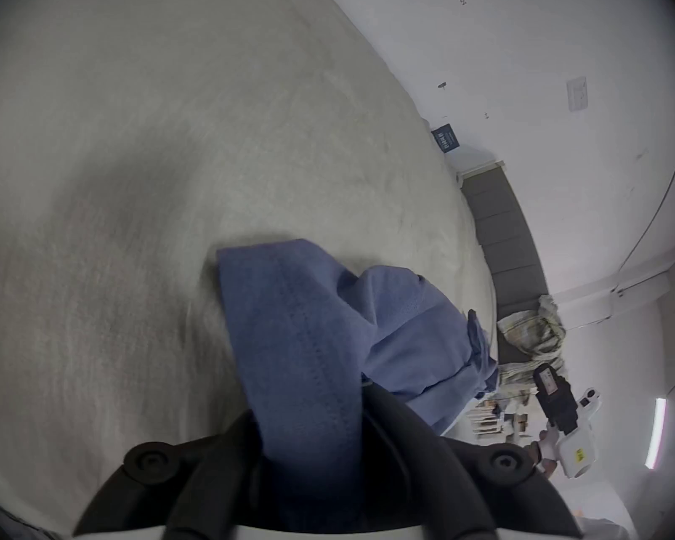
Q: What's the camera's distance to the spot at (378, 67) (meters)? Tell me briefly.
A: Estimated at 0.49 m.
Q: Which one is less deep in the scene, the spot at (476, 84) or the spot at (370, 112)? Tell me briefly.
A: the spot at (370, 112)
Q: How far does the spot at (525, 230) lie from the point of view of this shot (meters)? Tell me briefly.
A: The depth is 0.92 m.
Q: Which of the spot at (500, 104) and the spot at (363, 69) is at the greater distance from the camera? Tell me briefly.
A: The spot at (500, 104), I'd say.
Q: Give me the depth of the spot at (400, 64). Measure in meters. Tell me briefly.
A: That's 0.76 m.
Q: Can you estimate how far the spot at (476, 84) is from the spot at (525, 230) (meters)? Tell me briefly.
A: roughly 0.74 m
